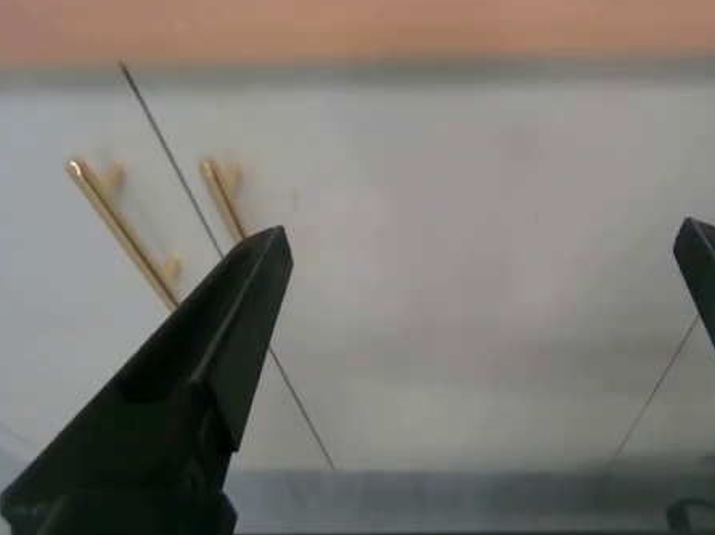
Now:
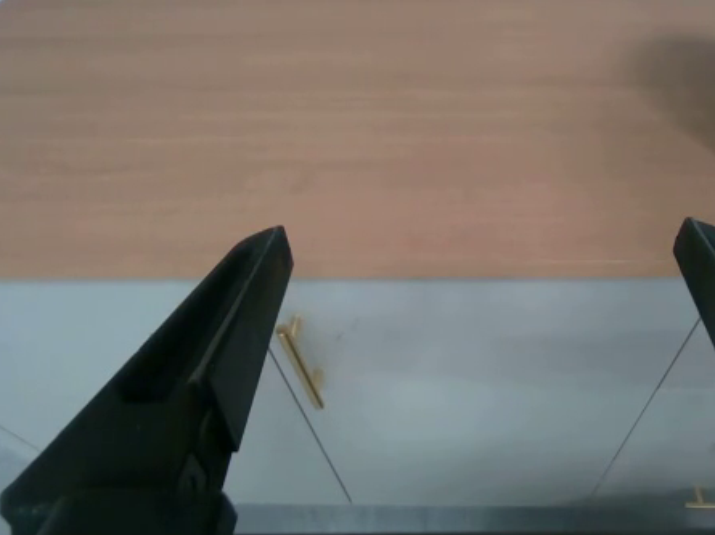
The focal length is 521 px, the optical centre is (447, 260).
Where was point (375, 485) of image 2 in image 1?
[361, 447]
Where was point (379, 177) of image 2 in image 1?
out of view
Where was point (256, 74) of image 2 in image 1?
out of view
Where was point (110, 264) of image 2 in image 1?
out of view
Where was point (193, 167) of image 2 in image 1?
out of view
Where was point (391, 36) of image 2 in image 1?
out of view
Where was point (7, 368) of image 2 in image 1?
out of view
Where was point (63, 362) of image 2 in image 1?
out of view
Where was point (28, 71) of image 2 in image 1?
out of view
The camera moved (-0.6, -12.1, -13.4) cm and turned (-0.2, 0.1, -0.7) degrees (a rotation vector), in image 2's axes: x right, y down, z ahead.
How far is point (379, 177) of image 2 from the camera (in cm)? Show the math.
Same point in image 1: out of view, so can't triangulate
Estimated depth ≈ 43.1 cm
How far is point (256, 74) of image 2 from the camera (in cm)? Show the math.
Same point in image 1: out of view, so can't triangulate
Estimated depth ≈ 54.0 cm
